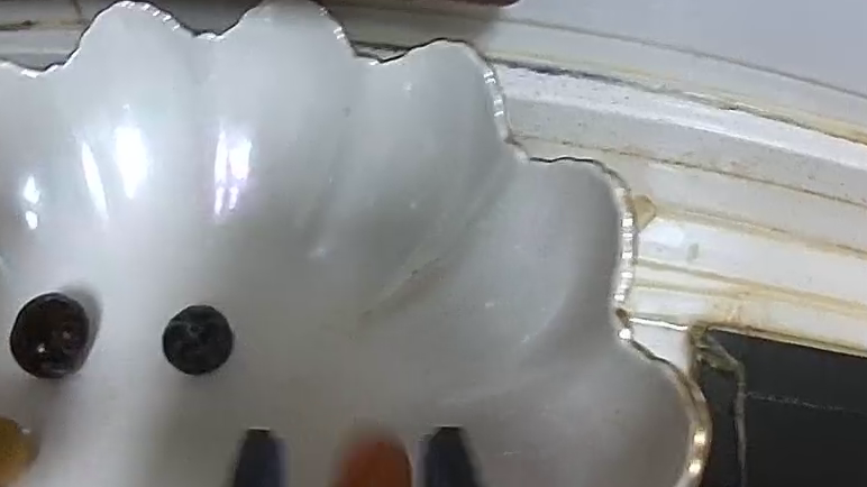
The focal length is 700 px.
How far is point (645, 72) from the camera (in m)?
0.212
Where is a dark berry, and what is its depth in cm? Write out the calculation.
Location: (201, 339)
Endpoints: (169, 362), (226, 319)
Size in the image = √((226 - 169)² + (362 - 319)²) = 71 px
Real size ≈ 2.3 cm
Depth = focal length × real size / size in the image = 700 × 2.3 / 71 = 22.7 cm
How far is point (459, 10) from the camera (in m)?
0.216
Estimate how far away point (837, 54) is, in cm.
17.5
